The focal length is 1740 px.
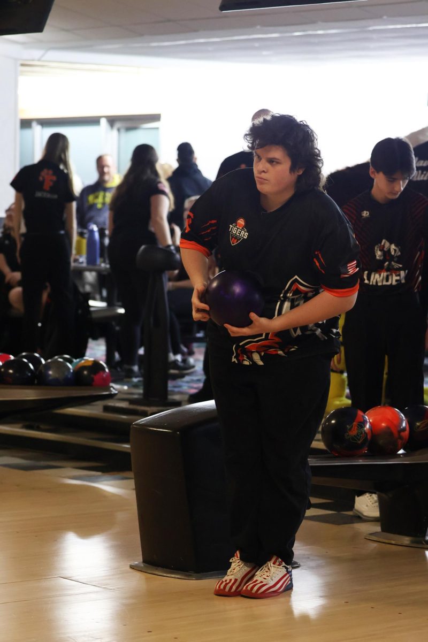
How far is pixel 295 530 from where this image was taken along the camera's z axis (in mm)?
4939

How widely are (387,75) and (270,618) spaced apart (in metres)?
16.1

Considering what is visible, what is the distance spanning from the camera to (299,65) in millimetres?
20745

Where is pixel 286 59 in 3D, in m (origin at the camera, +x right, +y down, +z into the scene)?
(0.84, -3.04, 20.22)

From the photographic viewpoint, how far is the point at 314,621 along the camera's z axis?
4581 mm

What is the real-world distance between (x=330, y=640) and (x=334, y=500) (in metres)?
3.25

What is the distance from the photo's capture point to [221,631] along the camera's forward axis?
14.4 ft

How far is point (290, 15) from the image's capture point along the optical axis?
16401 mm

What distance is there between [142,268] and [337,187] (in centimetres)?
160

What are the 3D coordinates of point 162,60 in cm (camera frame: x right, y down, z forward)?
(-63, -320, 2131)

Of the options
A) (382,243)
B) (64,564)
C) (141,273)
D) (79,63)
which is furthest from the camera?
(79,63)

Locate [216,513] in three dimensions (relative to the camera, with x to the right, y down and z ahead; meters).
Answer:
(0.01, 0.60, 5.41)

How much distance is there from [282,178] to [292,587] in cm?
122

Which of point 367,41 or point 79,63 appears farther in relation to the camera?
point 79,63

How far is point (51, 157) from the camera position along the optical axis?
11.5 metres

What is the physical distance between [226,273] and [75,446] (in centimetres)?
460

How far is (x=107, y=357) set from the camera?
44.2ft

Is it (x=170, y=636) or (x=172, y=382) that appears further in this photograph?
(x=172, y=382)

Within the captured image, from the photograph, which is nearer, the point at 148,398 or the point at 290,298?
the point at 290,298

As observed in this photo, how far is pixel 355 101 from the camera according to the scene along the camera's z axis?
20646 millimetres

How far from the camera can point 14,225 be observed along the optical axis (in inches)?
481

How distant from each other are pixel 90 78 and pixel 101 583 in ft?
68.2

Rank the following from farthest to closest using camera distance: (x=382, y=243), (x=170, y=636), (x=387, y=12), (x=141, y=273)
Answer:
(x=387, y=12) → (x=141, y=273) → (x=382, y=243) → (x=170, y=636)
